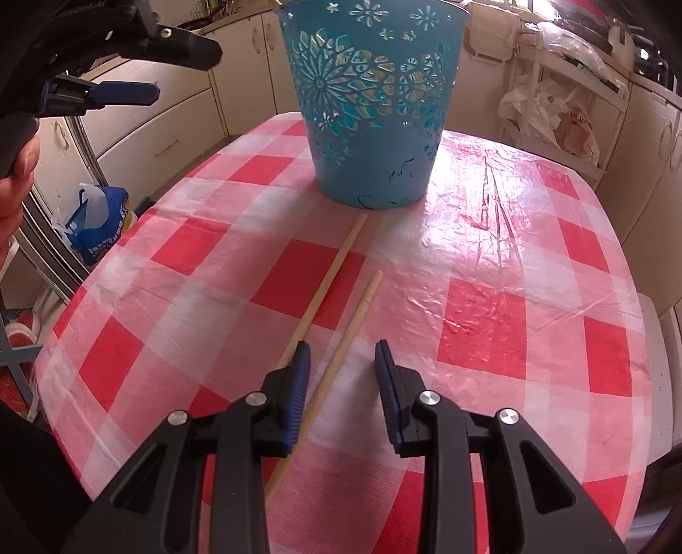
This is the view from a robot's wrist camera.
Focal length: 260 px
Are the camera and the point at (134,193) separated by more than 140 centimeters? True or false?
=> false
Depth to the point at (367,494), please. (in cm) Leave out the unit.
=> 8.5
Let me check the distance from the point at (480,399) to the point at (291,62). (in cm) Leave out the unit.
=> 22.6
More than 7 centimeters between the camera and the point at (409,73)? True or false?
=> true
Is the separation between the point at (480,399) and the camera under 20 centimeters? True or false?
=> true
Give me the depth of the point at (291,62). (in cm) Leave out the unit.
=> 12.8
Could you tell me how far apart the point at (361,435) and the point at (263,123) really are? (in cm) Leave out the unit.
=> 41.0
